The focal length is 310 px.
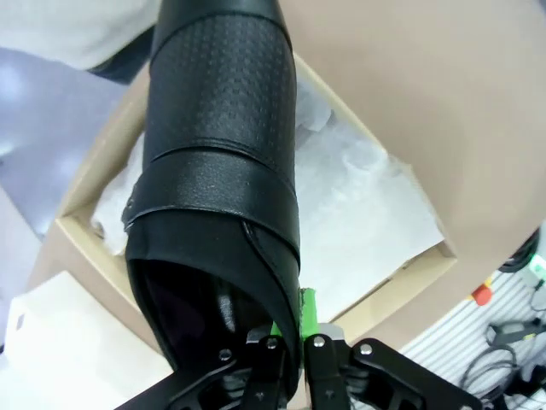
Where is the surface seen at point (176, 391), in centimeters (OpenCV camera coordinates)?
(-2.9, 5.5, 8.1)

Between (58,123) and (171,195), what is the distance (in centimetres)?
188.9

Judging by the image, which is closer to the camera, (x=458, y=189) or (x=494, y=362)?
(x=458, y=189)

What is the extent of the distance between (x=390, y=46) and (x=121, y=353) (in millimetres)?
639

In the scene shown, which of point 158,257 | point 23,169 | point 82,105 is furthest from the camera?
point 23,169

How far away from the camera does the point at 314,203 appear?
287 mm

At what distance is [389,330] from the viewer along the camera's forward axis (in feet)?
1.514

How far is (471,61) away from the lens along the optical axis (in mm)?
322

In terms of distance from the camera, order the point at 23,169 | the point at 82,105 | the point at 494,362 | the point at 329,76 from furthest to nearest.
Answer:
the point at 23,169, the point at 82,105, the point at 494,362, the point at 329,76

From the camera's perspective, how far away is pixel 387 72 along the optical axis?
346 millimetres

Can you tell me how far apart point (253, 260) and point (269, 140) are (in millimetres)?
44

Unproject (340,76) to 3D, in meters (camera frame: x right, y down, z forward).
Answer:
(0.086, -0.170, 0.356)

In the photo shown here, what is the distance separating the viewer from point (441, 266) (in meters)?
0.379

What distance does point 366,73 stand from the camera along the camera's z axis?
1.149 ft

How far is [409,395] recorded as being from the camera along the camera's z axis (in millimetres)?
76

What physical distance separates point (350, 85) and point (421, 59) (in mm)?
105

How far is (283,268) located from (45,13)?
1.491ft

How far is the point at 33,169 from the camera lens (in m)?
1.570

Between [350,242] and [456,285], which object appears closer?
[350,242]

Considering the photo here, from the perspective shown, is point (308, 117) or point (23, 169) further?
point (23, 169)

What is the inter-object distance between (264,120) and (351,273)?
304mm

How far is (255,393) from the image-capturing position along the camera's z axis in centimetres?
8.0

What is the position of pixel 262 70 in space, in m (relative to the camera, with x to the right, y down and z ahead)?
(-0.004, -0.056, 0.113)
